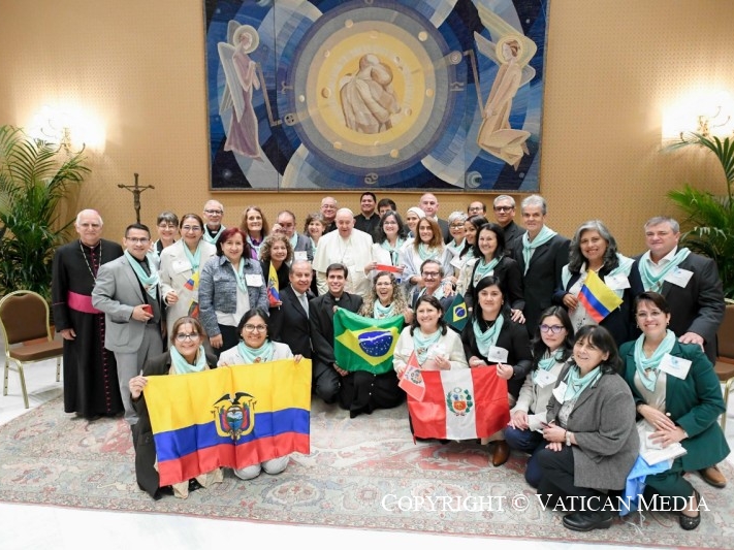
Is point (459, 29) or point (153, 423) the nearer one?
point (153, 423)

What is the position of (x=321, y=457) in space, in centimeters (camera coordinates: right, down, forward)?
(-33, 133, 340)

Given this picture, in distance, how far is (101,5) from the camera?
6.60 metres

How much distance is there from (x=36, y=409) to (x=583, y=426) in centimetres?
466

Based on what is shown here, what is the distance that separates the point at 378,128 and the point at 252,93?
1784 mm

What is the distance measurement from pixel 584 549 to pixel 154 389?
8.50 feet

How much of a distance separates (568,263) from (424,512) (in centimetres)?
208

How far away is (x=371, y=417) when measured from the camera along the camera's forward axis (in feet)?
13.4

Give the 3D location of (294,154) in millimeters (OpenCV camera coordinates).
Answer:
(-991, -1664, 6451)

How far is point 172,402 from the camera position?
2.90 meters

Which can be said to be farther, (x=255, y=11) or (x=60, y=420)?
(x=255, y=11)

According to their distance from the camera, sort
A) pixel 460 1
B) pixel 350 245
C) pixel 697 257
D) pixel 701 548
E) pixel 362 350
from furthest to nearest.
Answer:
pixel 460 1 → pixel 350 245 → pixel 362 350 → pixel 697 257 → pixel 701 548

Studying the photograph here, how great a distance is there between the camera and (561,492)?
2710 millimetres

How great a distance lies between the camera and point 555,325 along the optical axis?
9.61 ft

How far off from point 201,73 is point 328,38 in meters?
1.83

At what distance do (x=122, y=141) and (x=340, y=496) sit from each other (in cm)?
603

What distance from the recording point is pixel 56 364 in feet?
18.6

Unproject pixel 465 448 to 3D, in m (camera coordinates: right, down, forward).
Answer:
(0.74, 1.31, 3.49)

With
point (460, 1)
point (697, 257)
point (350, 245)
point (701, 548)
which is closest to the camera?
point (701, 548)

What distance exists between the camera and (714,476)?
2.97 meters

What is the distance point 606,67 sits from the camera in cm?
586

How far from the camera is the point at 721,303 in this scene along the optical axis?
120 inches

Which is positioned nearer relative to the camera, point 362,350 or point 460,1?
point 362,350
